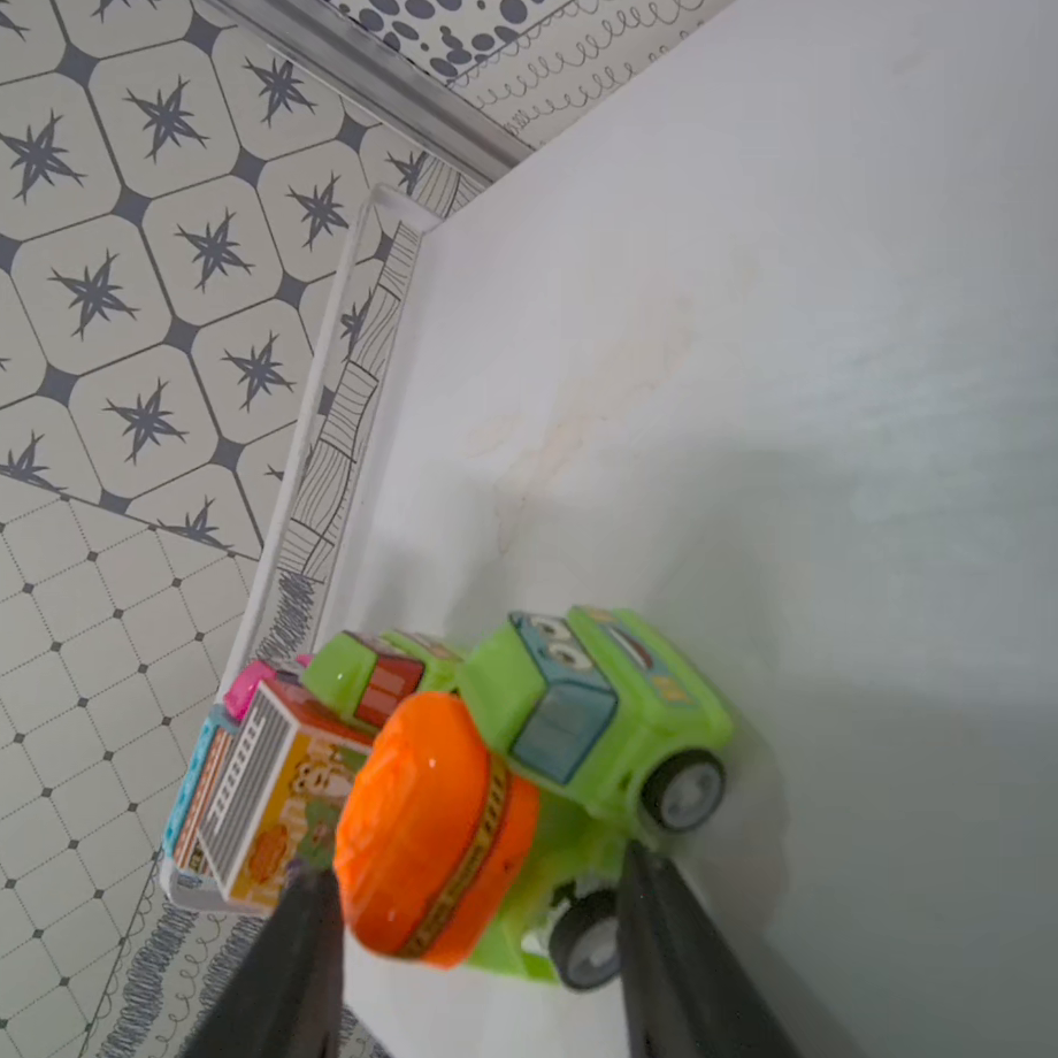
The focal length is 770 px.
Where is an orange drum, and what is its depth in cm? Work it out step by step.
Pixel: (442, 817)
Opposite edges: (368, 947), (483, 741)
Apparent span = √((483 - 368)² + (947 - 741)²) = 236 px
Real span ≈ 2.8 cm
Distance = focal length × real span / apparent span = 770 × 2.8 / 236 = 9.1 cm
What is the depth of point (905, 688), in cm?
8.8
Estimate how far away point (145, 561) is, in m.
0.523
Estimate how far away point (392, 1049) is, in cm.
14.2
